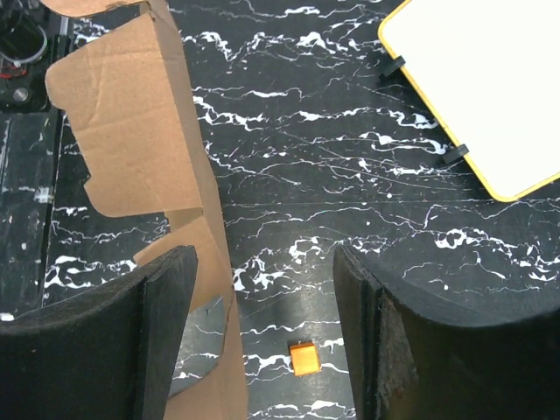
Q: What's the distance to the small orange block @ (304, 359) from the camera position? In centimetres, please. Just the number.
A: 38.5
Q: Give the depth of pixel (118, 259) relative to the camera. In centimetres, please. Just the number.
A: 43.4
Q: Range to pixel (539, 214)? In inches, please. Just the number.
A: 18.0
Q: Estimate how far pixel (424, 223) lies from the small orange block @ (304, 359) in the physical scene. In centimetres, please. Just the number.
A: 23.1
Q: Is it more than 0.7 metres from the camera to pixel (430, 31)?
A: No.
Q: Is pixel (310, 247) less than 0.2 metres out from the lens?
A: No.
